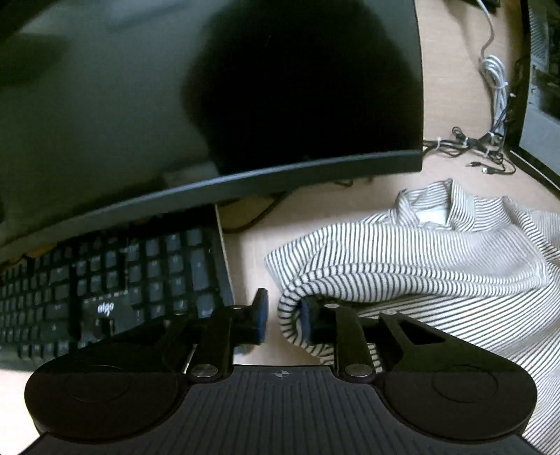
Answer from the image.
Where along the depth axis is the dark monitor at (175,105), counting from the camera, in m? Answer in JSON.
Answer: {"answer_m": 0.123}
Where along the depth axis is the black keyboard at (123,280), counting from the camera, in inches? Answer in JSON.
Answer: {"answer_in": 7.3}
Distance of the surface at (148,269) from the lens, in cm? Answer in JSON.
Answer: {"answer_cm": 19.1}
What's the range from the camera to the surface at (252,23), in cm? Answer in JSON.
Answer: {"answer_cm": 10.0}
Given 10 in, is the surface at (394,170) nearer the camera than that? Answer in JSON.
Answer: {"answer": true}
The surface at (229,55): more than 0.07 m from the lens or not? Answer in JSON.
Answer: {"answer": true}
